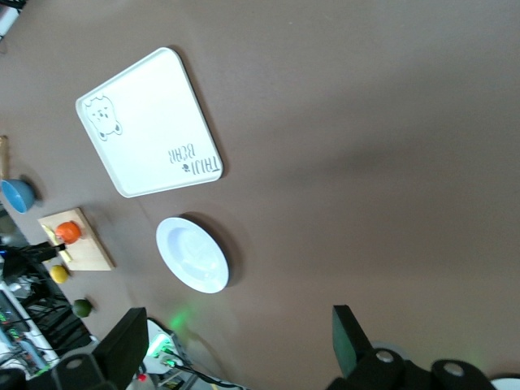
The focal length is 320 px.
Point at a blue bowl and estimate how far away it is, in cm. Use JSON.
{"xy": [19, 192], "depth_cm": 109.1}
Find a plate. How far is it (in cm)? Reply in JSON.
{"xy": [190, 252], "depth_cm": 79.7}
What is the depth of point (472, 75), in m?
0.372
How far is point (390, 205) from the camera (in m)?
0.494
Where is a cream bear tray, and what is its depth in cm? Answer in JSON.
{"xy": [143, 121], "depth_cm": 68.5}
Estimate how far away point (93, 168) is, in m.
0.875
